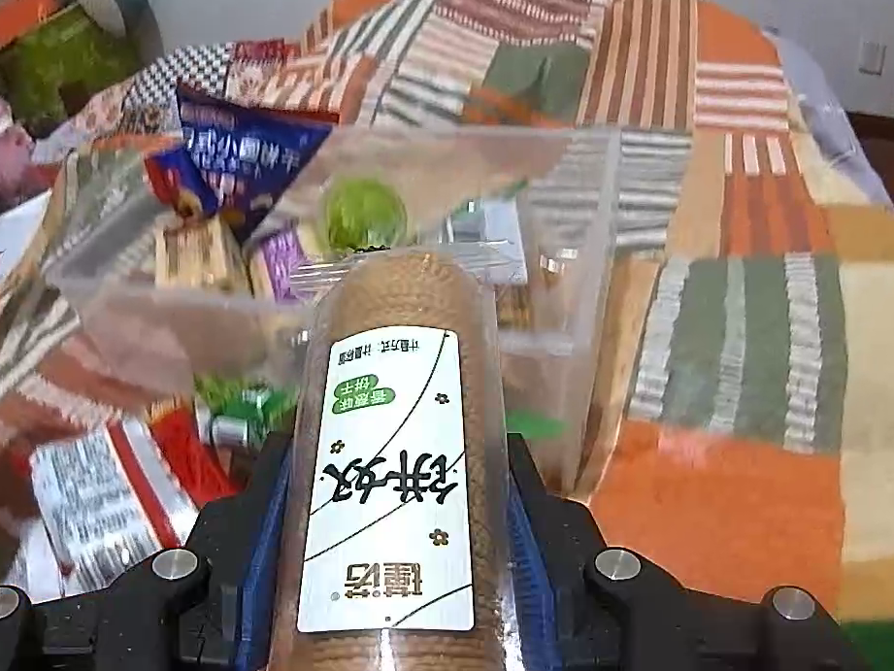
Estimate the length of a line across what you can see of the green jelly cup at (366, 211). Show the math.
Physical size ≈ 5.0 cm
Edges: (317, 224), (403, 203)
Size in the image = √((403 - 317)² + (224 - 203)²) = 89 px
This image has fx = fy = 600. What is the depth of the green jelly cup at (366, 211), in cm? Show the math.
Distance from the camera = focal length · physical size / size in the image = 600 · 5.0 / 89 = 33.7 cm
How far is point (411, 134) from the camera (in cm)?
31.8
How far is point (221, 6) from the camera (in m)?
1.595
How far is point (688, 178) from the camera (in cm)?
43.0
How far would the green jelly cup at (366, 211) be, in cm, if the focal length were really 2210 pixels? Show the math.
Distance from the camera = focal length · physical size / size in the image = 2210 · 5.0 / 89 = 124.2 cm
